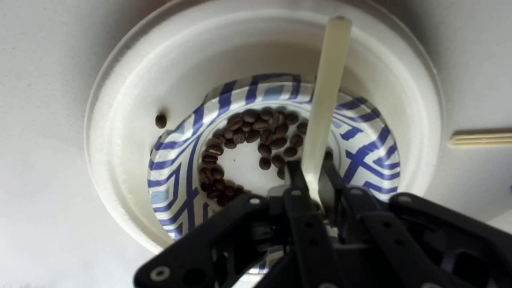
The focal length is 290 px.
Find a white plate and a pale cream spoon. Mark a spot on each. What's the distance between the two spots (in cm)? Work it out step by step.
White plate: at (114, 132), depth ~ 15.9 cm
Pale cream spoon: at (326, 92), depth ~ 13.4 cm
Difference across the image ~ 11.0 cm
Depth difference = 15.9 - 13.4 = 2.5 cm
Total distance = sqrt(difference across the image**2 + depth difference**2) = sqrt(11.0**2 + 2.5**2) = 11.3 cm
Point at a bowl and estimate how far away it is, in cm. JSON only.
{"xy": [173, 188], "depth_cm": 16.6}
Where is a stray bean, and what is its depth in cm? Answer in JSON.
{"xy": [161, 121], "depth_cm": 17.0}
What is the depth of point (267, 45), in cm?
16.0
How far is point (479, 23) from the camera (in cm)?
16.1
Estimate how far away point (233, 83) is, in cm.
14.5
